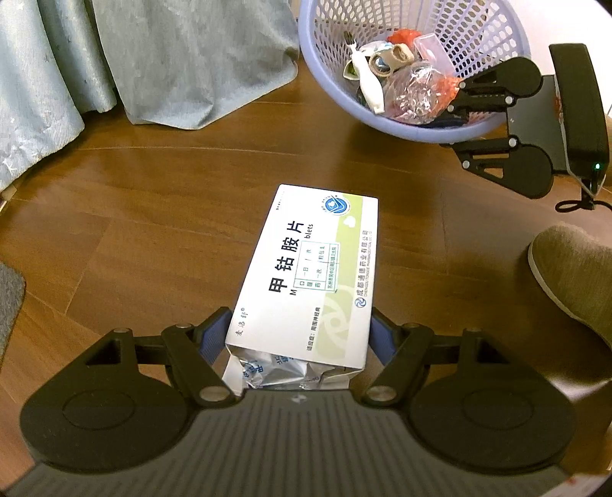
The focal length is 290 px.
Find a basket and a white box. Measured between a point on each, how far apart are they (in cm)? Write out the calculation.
Basket: at (481, 33), depth ~ 21.7 cm
White box: at (305, 301), depth ~ 13.2 cm
Offset across the image ~ 35.7 cm
Depth offset = 21.7 - 13.2 = 8.5 cm
Distance = sqrt(offset across the image**2 + depth offset**2) = sqrt(35.7**2 + 8.5**2) = 36.7 cm
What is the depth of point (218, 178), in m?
0.342
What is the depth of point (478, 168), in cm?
21.6
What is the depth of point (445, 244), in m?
0.276
